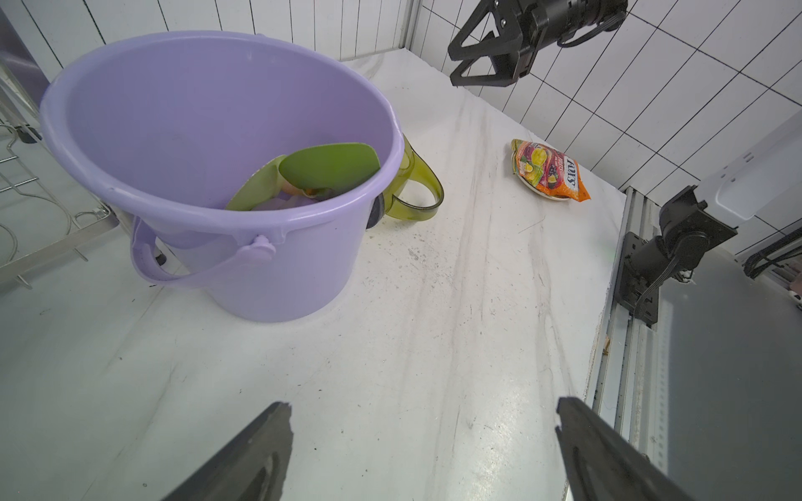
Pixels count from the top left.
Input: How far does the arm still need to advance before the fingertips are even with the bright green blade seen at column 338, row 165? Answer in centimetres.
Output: 15cm
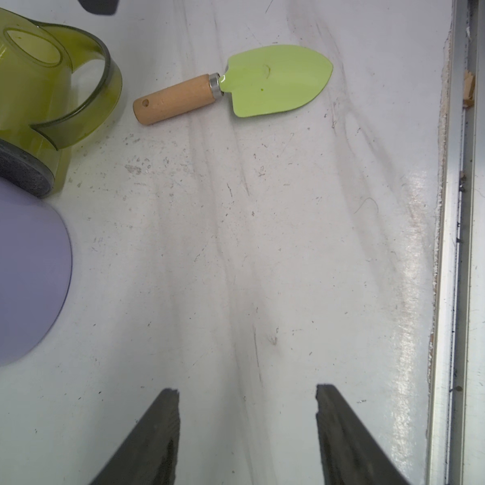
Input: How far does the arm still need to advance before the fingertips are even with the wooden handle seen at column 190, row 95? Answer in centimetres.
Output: 21cm
